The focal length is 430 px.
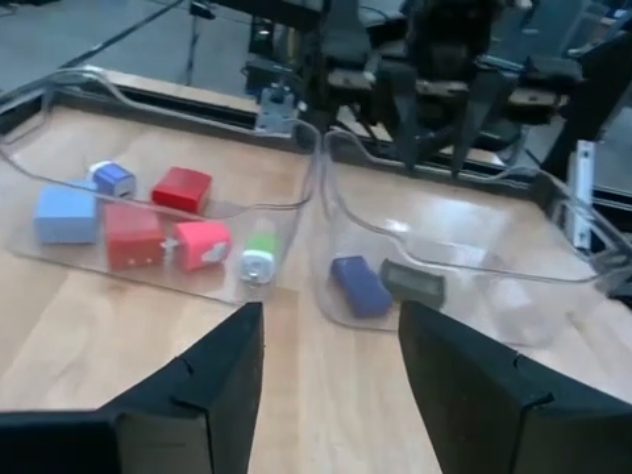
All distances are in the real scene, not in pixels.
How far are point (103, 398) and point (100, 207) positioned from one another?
127mm

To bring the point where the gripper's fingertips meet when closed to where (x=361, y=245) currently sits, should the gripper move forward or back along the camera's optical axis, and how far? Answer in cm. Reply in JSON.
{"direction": "forward", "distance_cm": 21.1}

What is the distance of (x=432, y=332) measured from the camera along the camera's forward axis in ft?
0.29

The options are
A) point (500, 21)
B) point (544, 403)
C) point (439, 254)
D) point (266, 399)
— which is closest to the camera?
point (544, 403)

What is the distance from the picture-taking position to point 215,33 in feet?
13.10

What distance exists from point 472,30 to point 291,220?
0.19m

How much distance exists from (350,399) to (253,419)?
229 millimetres

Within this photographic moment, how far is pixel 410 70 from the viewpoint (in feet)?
1.03

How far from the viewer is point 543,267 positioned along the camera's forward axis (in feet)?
1.65

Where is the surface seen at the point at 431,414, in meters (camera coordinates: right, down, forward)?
(0.024, 0.037, 0.089)

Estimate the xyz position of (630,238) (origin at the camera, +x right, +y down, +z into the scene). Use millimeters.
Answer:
(498, 3, 704)

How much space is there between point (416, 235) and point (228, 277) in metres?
0.24

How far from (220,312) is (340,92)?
0.21 meters

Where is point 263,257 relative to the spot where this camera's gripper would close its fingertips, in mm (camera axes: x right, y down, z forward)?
(-47, -3, 240)

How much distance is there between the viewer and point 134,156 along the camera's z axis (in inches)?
19.52

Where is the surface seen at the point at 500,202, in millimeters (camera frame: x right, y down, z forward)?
(266, -50, 631)

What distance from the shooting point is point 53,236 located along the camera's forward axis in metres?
0.31

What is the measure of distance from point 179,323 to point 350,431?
0.479 ft

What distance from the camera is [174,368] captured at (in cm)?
6.9

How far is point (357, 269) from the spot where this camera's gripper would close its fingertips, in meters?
0.23

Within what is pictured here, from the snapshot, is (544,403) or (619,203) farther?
(619,203)

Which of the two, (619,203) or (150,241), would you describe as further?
(619,203)

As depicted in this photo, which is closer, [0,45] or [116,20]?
[0,45]

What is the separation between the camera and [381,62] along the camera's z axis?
1.052 ft

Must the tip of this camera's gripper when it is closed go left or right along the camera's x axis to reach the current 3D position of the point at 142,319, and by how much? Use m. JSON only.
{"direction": "left", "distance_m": 0.134}

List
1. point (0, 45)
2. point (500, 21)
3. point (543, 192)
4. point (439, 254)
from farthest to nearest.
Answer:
point (0, 45)
point (543, 192)
point (439, 254)
point (500, 21)

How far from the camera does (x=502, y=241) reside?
0.53 meters
